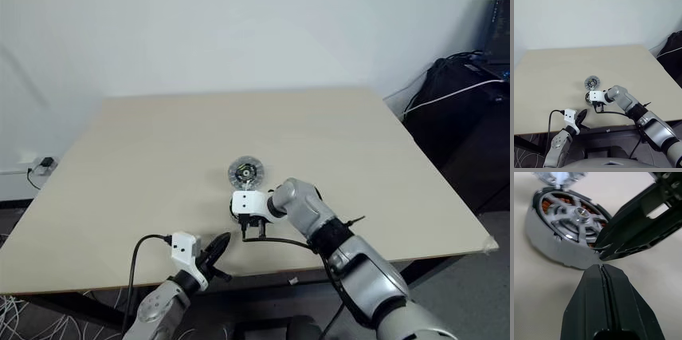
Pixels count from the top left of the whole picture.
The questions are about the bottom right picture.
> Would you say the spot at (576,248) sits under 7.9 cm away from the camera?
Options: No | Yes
No
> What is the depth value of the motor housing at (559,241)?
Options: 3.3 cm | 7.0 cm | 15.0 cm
15.0 cm
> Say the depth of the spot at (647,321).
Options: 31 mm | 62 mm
62 mm
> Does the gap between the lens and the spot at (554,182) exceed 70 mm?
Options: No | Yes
Yes
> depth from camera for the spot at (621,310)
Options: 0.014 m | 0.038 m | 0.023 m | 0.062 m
0.062 m
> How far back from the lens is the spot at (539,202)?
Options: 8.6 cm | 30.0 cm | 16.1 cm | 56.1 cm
16.1 cm
